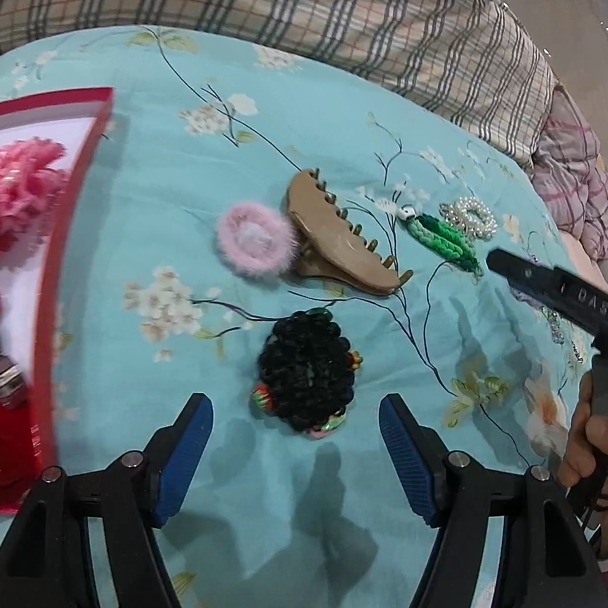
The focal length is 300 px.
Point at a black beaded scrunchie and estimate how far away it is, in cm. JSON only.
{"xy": [308, 364], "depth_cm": 15.7}
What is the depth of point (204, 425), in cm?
10.7
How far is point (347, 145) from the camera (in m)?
0.255
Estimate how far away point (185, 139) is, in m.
0.202
